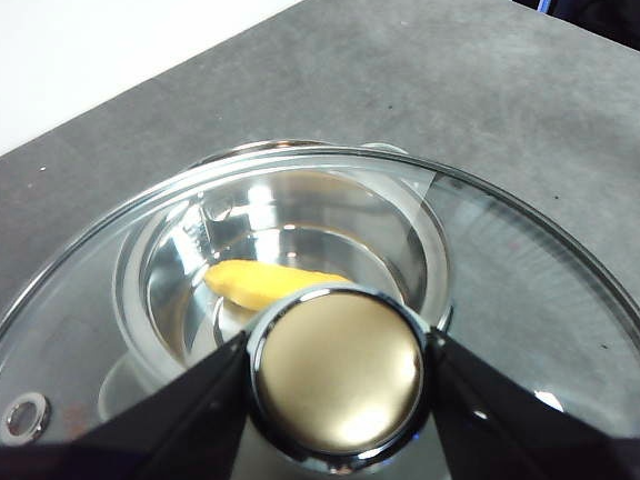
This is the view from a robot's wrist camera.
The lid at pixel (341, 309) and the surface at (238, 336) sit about 2.7 cm from each other.
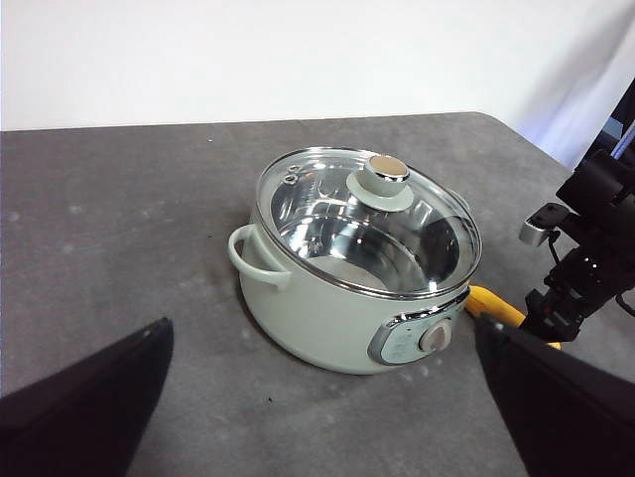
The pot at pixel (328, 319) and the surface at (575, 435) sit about 31.7 cm from each other.
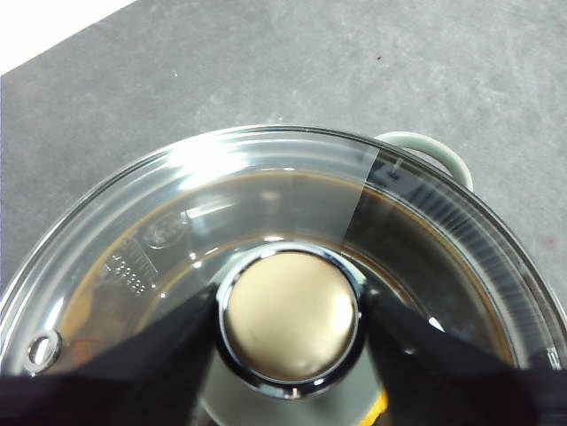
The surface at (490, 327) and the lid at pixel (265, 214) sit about 12.8 cm from each other.
